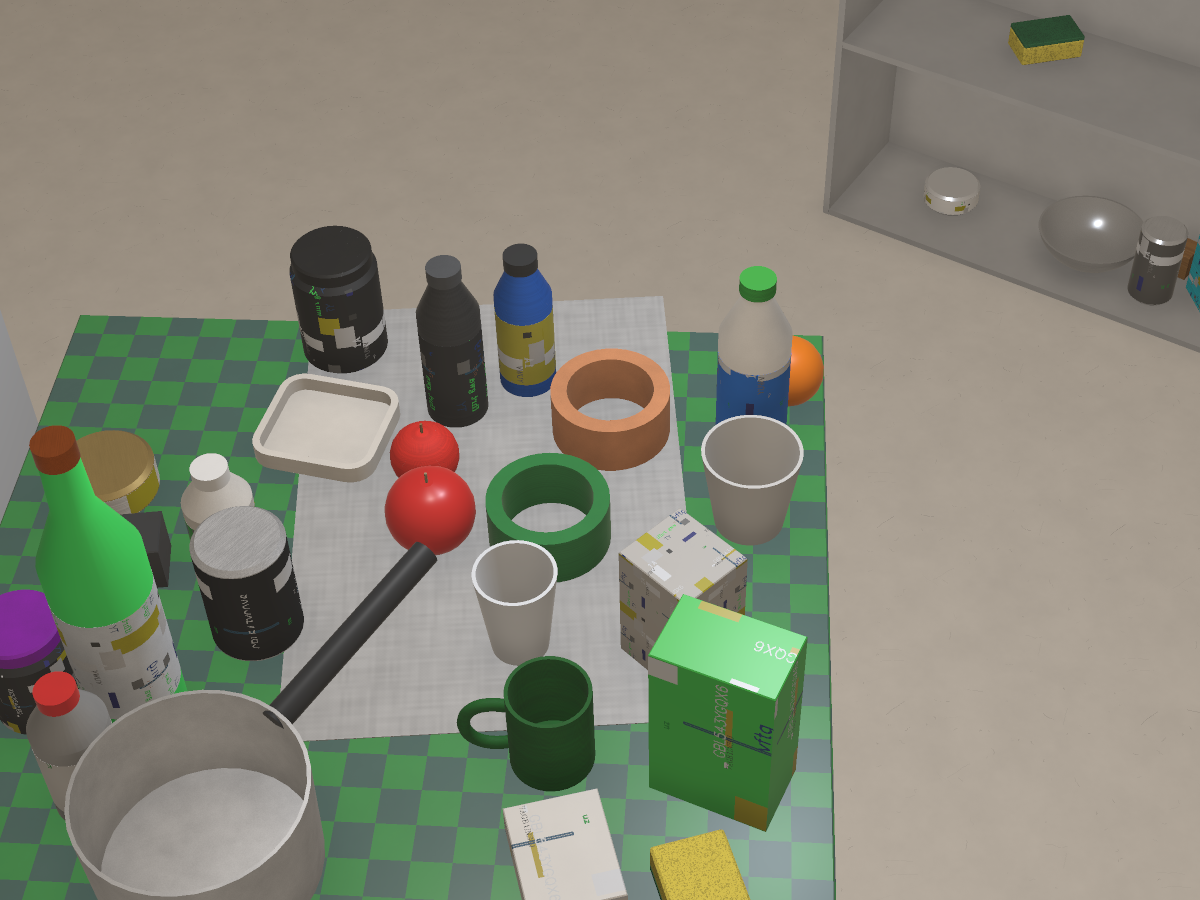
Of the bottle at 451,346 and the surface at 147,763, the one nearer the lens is the surface at 147,763.
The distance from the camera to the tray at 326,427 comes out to 168 centimeters.
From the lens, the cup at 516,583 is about 150 centimeters away.
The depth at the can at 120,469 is 161 centimeters.
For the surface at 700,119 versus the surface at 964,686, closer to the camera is the surface at 964,686.
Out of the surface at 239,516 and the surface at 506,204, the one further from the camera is the surface at 506,204.
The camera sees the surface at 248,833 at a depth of 139 centimeters.
